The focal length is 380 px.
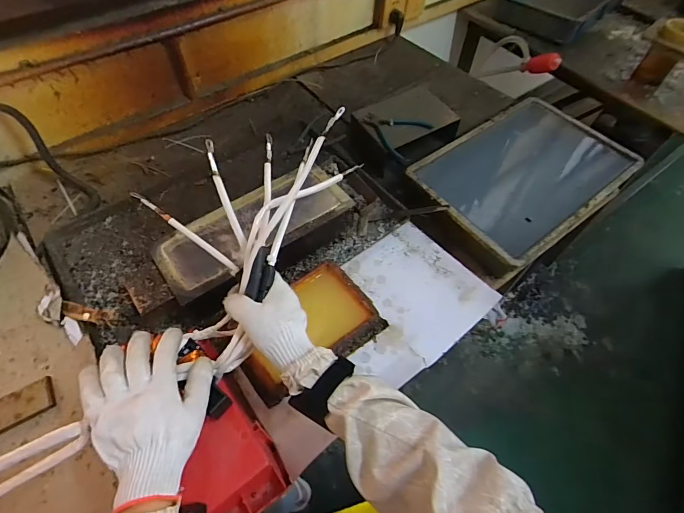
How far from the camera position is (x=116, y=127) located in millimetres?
925

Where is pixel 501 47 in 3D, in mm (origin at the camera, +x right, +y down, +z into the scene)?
(560, -733, 1321)

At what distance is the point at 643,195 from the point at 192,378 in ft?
7.349

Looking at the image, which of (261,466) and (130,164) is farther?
(130,164)

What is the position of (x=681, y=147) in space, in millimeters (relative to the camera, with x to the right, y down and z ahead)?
(1778, -571, 1970)

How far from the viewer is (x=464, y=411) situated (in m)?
1.415

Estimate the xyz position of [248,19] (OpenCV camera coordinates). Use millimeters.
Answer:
(-232, -588, 934)

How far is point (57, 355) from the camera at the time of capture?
2.095 ft

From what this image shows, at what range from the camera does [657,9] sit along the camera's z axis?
139.6cm

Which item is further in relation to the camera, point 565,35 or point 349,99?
point 565,35

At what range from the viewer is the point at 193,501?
405 mm

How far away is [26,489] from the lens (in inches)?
21.16

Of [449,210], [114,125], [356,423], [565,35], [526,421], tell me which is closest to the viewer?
[356,423]

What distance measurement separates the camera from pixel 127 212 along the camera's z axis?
31.03 inches

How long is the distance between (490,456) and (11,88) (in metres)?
1.028

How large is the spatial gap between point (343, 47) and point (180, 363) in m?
1.067

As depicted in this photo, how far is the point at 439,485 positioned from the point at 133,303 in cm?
50.6

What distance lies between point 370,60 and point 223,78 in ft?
1.486

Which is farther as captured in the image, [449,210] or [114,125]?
[114,125]

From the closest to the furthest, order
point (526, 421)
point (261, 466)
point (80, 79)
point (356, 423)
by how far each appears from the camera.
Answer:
point (356, 423) → point (261, 466) → point (80, 79) → point (526, 421)

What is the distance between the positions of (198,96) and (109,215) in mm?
399

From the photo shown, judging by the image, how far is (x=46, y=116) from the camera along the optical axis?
82.4cm

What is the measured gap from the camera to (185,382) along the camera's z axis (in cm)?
42.2
